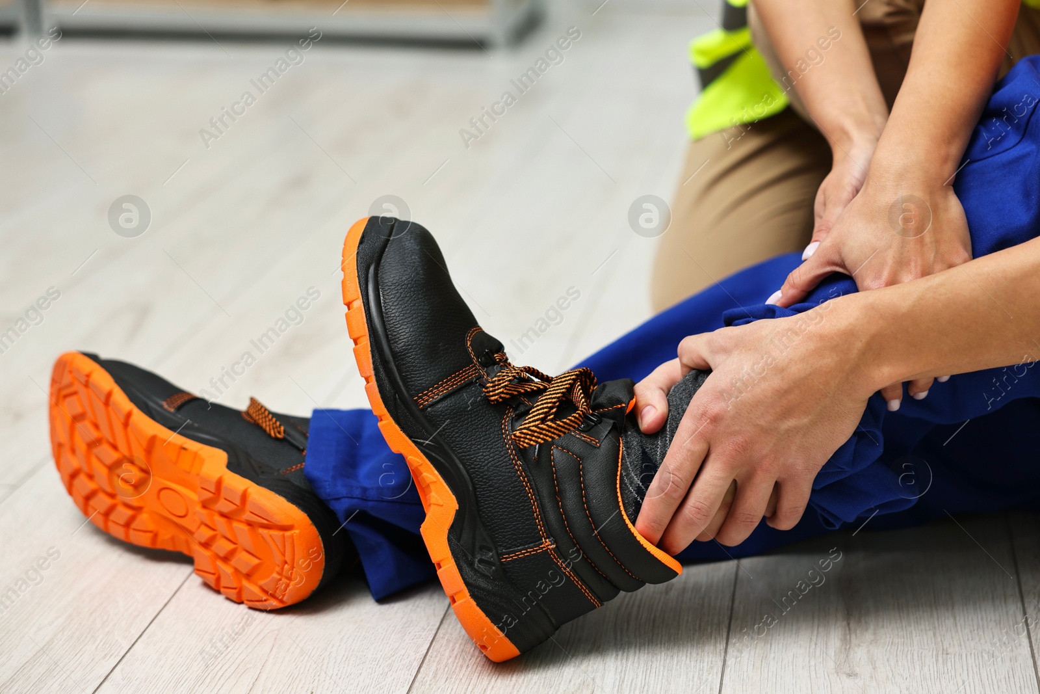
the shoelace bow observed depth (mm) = 862
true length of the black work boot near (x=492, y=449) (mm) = 288
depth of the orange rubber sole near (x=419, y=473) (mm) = 857
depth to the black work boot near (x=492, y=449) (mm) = 854
